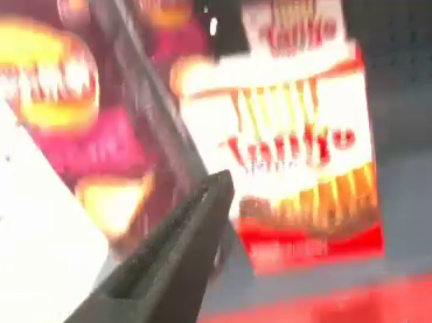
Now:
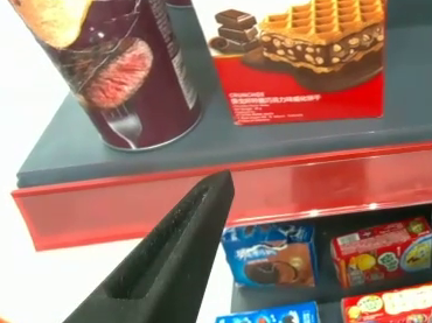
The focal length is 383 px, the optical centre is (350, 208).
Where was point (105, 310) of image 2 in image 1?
on the gripper
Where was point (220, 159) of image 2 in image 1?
[241, 306]
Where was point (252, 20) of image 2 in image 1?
[267, 201]
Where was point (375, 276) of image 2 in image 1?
out of view
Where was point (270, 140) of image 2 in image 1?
[286, 286]
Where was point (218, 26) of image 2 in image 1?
[240, 207]
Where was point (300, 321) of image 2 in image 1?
out of view
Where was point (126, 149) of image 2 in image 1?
hidden
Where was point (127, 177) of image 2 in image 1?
out of view
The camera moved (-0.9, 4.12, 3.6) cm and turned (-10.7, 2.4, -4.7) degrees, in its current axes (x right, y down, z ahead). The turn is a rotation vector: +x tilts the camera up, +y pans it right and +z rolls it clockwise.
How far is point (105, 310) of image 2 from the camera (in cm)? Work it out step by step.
In image 1: it moves with the camera, so can't triangulate
Depth ≈ 7.5 cm
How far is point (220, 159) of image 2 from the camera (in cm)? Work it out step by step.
In image 1: (241, 306)
Lens distortion: small
Without the rotation = (241, 306) rotated by (10.7, -2.4, 4.7) degrees = (222, 224)
Disparity in y = 224 - 159 = 65 px
Pixels from centre = 224 - 208 = 16 px
Depth = (focal length × move down - pixels from centre × move ahead) / disparity = (383 × 4.12 - 16 × 3.6) / 65 = (1577.96 - 57.6) / 65 = 1520.36 / 65 = 23.4 cm
